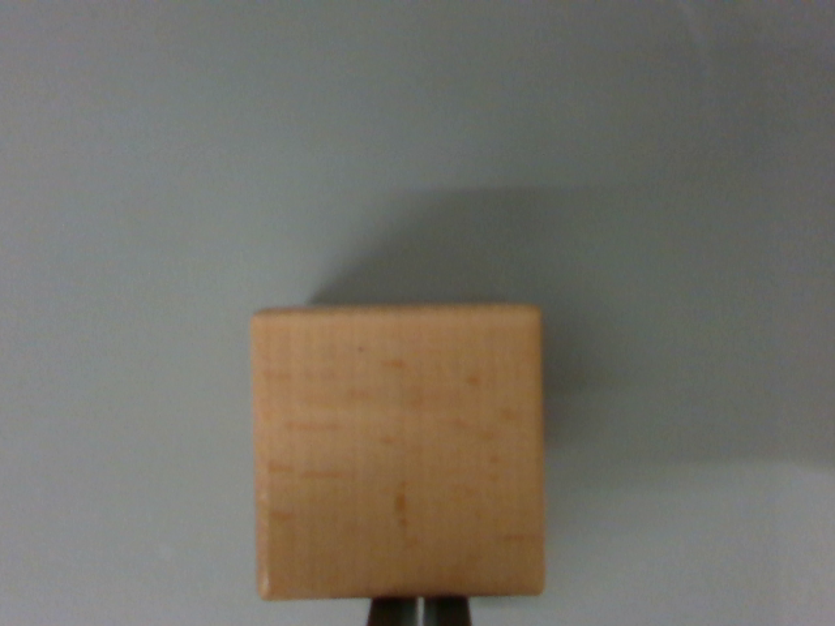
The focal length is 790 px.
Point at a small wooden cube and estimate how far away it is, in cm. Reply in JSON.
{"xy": [398, 414], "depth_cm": 11.8}
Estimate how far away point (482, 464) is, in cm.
11.8
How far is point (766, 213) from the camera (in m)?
0.157
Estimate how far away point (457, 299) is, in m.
0.159
